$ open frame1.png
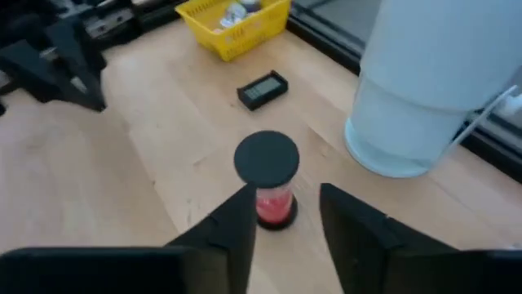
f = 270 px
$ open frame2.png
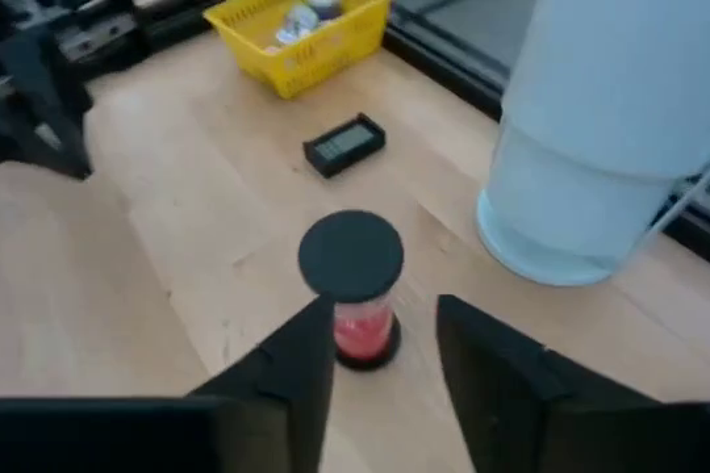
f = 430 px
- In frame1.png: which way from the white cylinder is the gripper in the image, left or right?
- Left
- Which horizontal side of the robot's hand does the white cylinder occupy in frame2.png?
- Right
